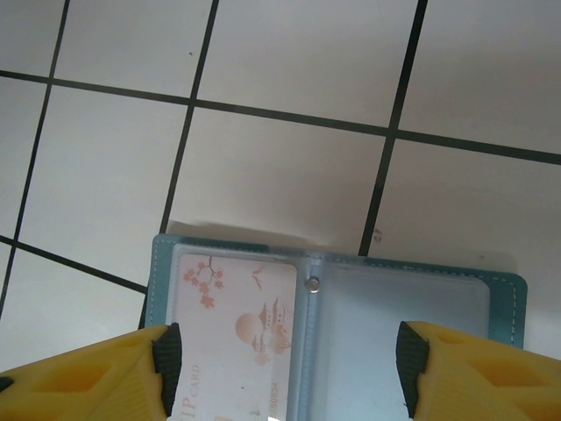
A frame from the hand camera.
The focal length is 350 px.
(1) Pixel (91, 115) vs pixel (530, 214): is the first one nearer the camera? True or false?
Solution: false
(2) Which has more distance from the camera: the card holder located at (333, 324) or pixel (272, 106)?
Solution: pixel (272, 106)
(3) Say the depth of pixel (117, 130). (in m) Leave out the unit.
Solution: 0.189
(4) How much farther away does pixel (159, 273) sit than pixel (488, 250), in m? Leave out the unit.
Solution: 0.031
